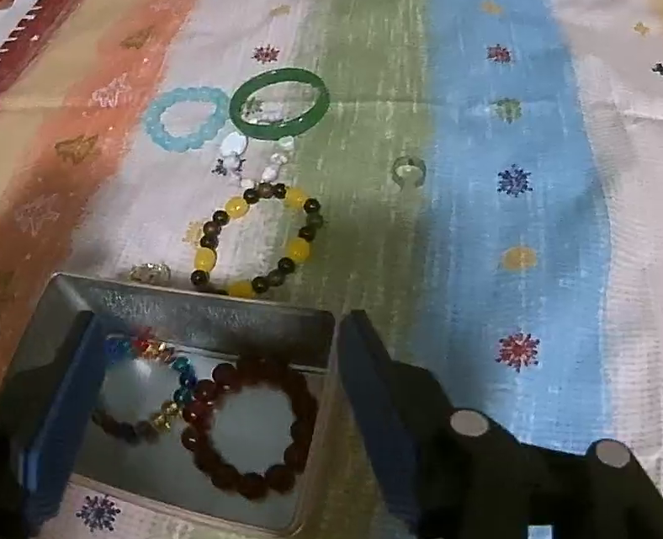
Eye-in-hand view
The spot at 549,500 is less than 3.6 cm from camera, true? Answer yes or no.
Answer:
no
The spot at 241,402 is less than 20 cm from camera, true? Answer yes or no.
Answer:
no
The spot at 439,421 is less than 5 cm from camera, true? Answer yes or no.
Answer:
no
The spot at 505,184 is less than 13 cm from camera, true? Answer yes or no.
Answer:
no
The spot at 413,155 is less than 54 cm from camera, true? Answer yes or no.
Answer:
yes
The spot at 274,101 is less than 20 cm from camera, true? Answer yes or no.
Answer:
no
